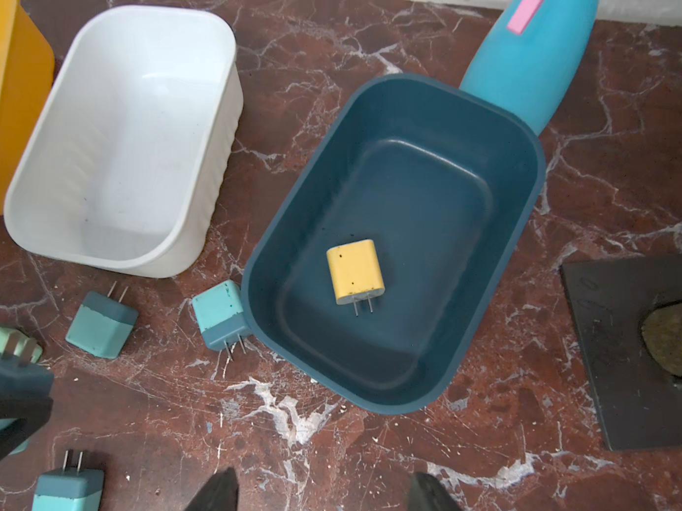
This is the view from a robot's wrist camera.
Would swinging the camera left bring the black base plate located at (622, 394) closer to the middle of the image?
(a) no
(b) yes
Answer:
a
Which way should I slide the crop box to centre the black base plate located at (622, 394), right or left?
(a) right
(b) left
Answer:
a
